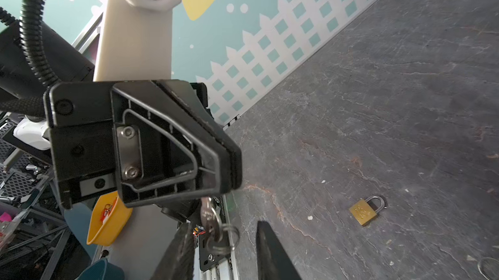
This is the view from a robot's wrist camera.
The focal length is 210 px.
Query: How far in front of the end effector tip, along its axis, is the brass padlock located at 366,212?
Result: approximately 0.135 m
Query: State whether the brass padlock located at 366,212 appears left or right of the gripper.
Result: right
